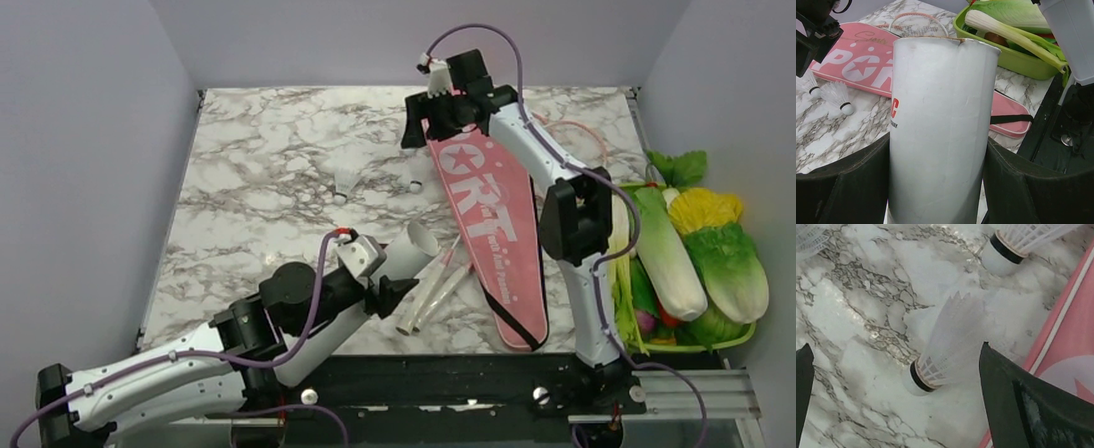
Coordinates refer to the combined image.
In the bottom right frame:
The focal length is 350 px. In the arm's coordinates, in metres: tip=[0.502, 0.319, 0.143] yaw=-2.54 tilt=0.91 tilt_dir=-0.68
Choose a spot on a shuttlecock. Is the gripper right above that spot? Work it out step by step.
Shuttlecock: pixel (945, 343)
Where the gripper would land: (956, 332)
Error right in the picture ~ -0.009 m
Error up in the picture ~ -0.010 m
Picture right, in the arm's axes = (cos(yaw), sin(yaw)) = (cos(-2.54), sin(-2.54)) = (-0.824, -0.566)
Picture up, in the arm's axes = (-sin(yaw), cos(yaw)) = (0.566, -0.824)
Move = error right * picture right + error up * picture up = -0.009 * (-0.824, -0.566) + (-0.010) * (0.566, -0.824) = (0.002, 0.013) m
Target = tip + move = (0.502, 0.319) + (0.002, 0.013) = (0.504, 0.332) m
Distance to move = sqrt(0.002**2 + 0.013**2) = 0.013 m
Lined up (within 0.02 m)? 0.013 < 0.02, so yes
